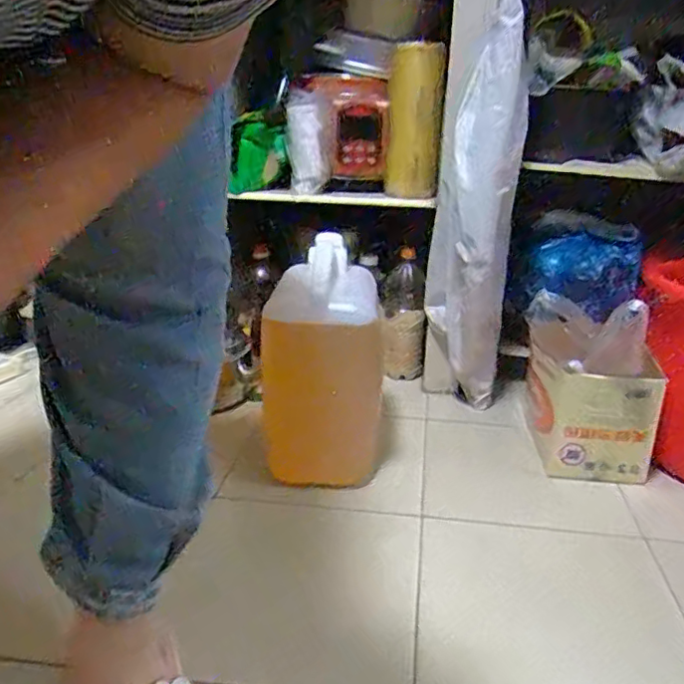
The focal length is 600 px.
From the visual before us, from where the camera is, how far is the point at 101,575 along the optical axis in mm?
473

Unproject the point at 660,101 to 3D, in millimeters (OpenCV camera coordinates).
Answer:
(569, -430, 1054)

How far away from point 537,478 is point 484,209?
45.3 centimetres

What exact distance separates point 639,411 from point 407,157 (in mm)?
607

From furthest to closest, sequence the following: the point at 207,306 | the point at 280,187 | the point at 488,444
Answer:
the point at 280,187, the point at 488,444, the point at 207,306

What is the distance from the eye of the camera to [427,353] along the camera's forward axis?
3.935 ft

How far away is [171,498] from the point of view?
1.561ft

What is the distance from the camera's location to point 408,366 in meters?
1.23

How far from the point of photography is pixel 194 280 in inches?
16.43

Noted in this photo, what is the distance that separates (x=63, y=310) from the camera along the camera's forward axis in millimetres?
413

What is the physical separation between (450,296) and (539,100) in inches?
16.74

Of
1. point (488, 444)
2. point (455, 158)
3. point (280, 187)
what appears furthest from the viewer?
point (280, 187)

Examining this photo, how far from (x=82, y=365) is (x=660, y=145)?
1.05 meters

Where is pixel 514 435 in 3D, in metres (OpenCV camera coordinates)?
(0.304, 0.165, 1.036)

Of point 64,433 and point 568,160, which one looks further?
point 568,160

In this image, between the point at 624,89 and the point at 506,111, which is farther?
the point at 624,89

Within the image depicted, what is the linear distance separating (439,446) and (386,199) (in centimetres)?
49.3

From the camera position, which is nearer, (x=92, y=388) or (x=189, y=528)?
(x=92, y=388)

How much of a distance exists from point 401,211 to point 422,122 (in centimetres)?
17.1

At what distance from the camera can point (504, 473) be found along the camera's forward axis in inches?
41.19

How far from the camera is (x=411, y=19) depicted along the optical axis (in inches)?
42.01

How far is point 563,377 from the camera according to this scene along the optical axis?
2.995ft

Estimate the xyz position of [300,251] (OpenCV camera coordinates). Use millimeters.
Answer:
(-80, -176, 1167)
